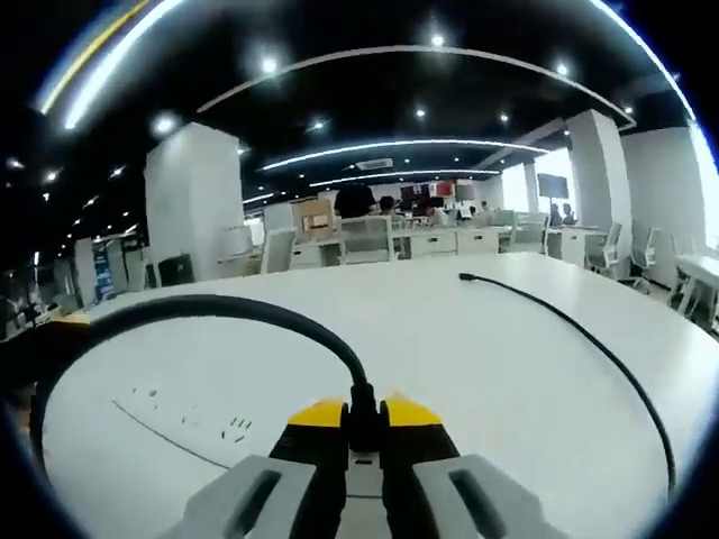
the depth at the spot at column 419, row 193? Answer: Approximately 448.3 cm.
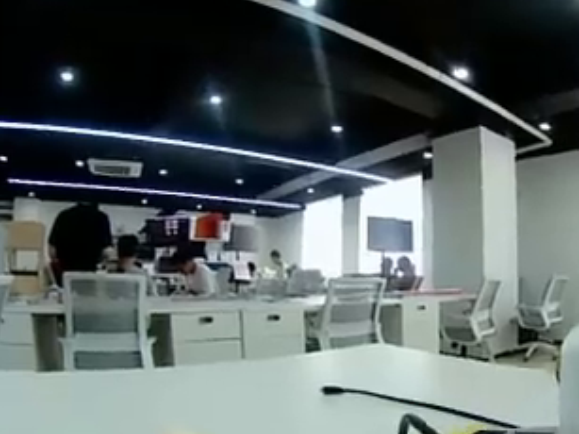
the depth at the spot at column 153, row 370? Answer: Approximately 70.4 cm.
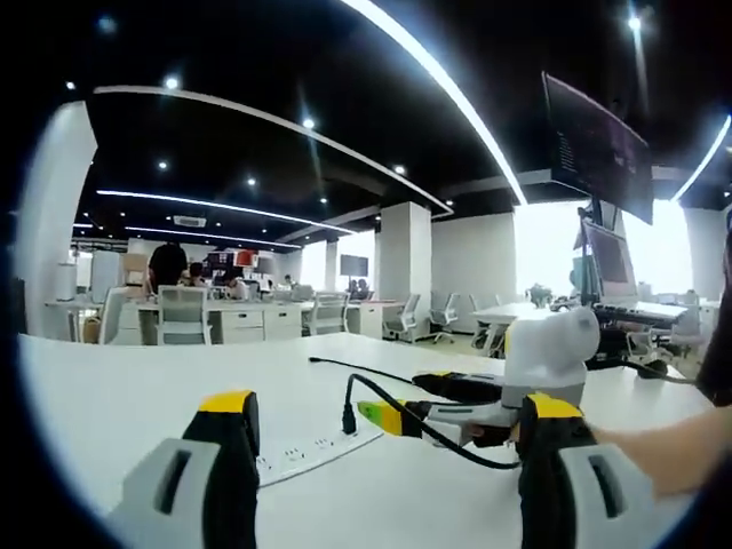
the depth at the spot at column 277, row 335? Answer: Approximately 209.1 cm.
